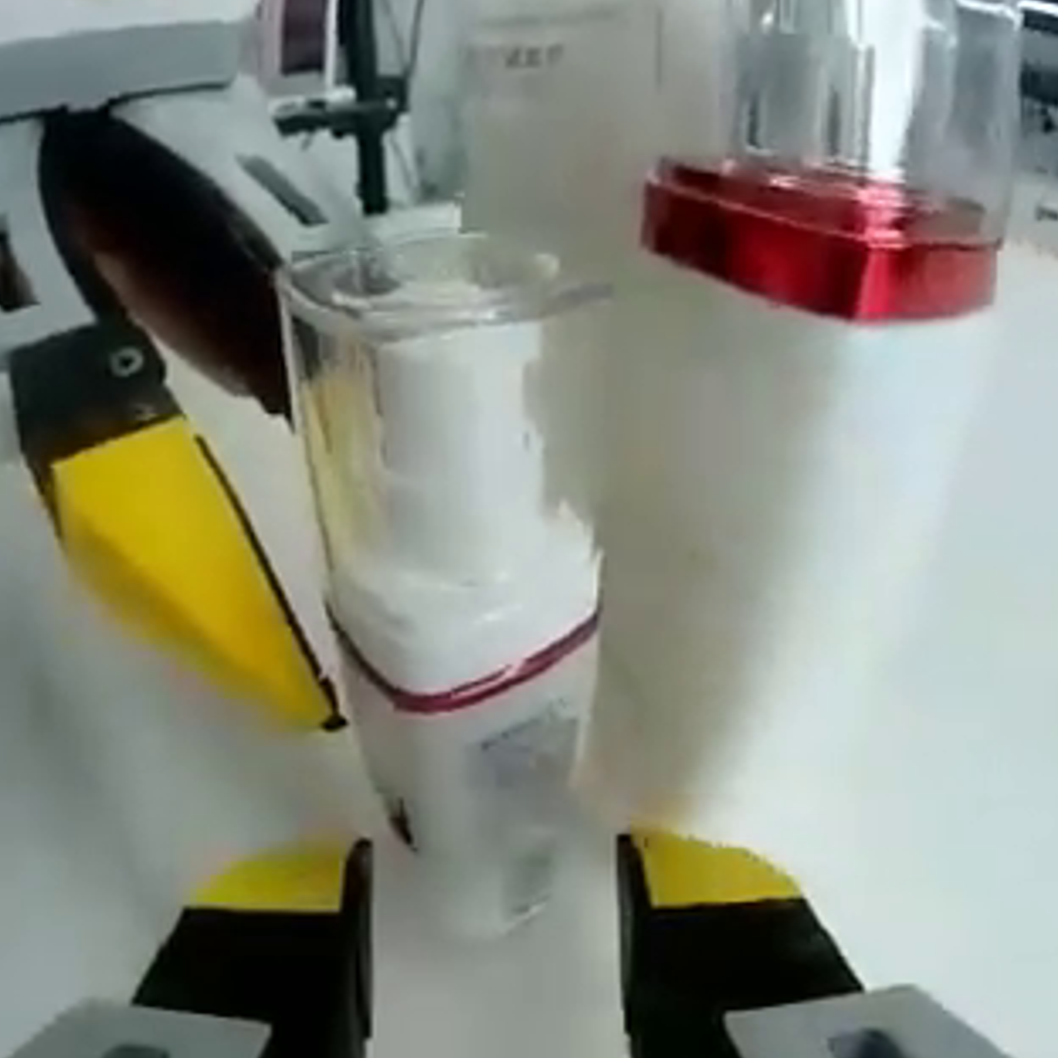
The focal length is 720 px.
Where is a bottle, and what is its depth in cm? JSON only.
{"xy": [428, 350], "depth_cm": 6.0}
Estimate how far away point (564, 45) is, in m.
0.09
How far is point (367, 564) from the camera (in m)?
0.07
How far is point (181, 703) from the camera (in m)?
0.18
